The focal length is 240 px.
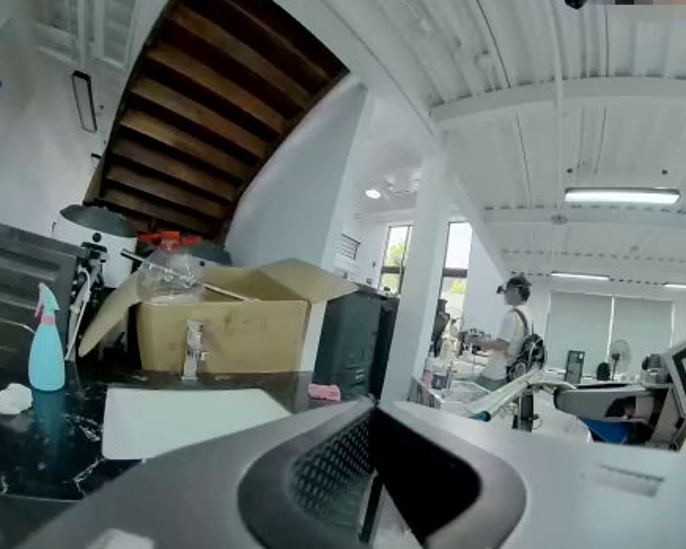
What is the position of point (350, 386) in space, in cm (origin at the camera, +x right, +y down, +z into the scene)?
(3.6, 72.8, 145.0)

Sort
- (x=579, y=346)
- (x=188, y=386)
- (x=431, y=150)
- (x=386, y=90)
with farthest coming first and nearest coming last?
(x=579, y=346) → (x=431, y=150) → (x=386, y=90) → (x=188, y=386)

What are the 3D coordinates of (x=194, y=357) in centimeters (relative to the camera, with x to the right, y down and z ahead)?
(-41.6, 22.4, 58.9)

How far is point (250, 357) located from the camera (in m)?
0.764

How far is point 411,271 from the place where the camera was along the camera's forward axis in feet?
5.882

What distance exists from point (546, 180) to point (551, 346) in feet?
14.849

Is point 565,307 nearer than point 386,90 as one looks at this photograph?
No

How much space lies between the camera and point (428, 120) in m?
1.580

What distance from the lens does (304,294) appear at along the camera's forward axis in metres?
0.934

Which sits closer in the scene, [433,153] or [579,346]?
[433,153]

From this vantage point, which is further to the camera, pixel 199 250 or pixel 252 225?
pixel 252 225

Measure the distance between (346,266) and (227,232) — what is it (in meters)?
3.878

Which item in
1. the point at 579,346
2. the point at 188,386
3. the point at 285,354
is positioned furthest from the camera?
the point at 579,346

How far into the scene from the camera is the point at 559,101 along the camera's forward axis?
0.977 m

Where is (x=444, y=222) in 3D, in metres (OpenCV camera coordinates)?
(0.816, -0.433, 1.805)

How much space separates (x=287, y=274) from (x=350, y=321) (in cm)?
54.1

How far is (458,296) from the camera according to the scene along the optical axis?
5.229 meters

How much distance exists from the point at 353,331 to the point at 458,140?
6.485 feet

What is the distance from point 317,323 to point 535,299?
5.824 metres

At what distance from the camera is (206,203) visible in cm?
213.3

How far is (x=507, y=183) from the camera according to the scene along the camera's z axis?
7.439ft

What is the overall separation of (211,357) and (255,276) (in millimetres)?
602

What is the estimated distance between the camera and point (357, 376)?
1.503 meters
